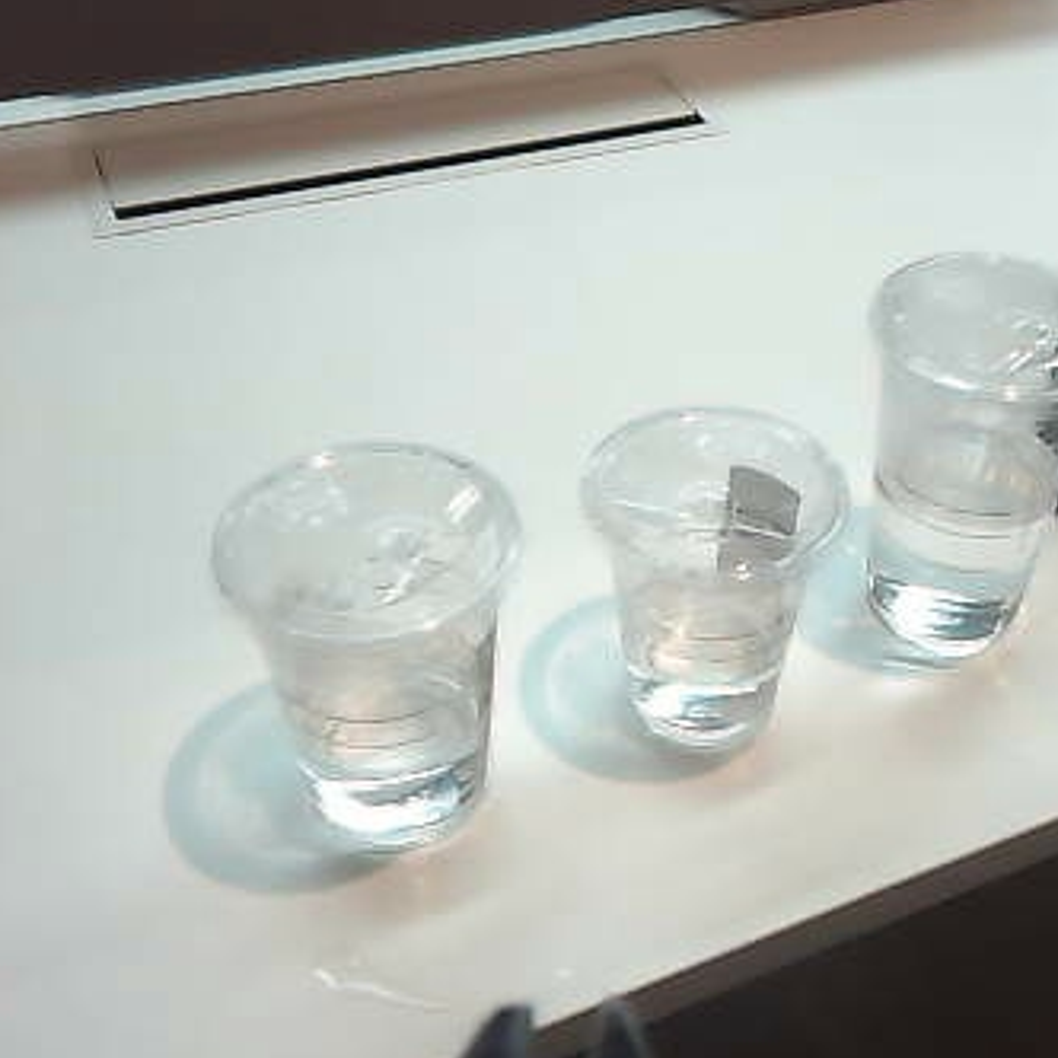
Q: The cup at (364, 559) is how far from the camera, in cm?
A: 45.6 cm.
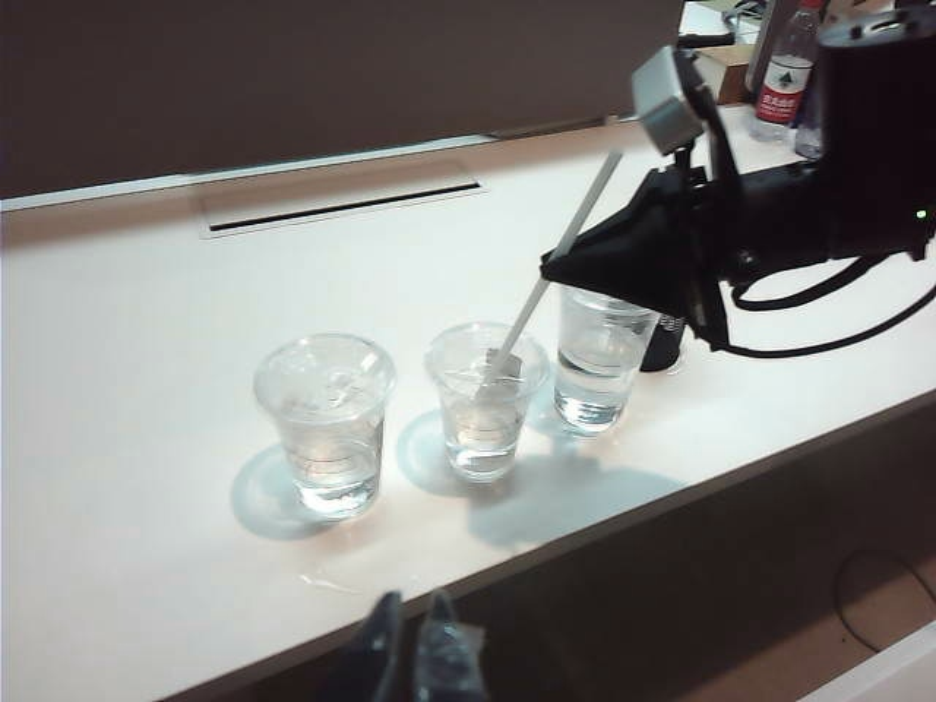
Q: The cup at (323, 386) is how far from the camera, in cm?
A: 45.6 cm.
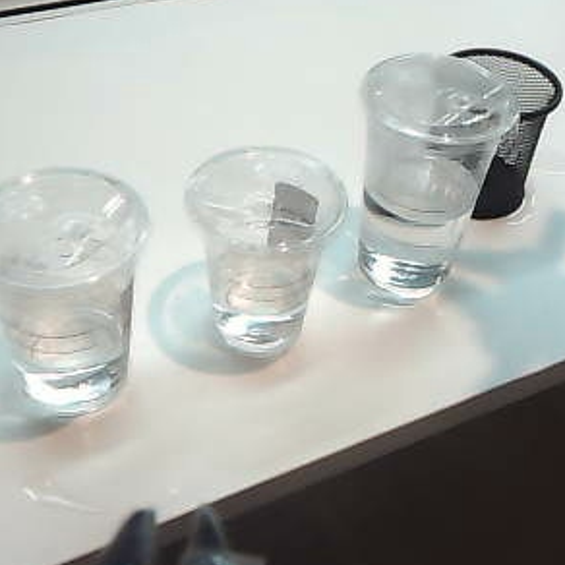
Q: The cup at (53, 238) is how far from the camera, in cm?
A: 45.7 cm.
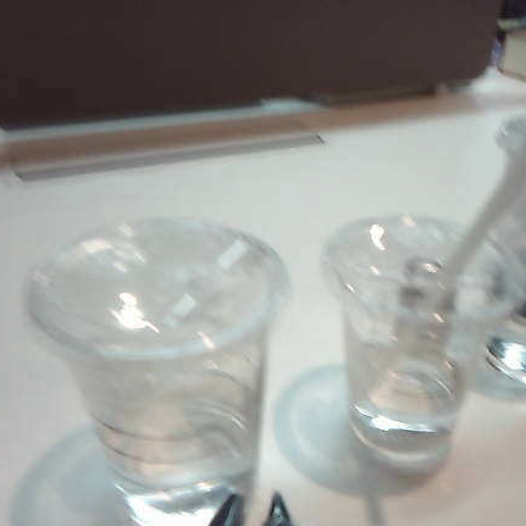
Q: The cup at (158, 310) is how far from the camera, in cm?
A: 20.1 cm.
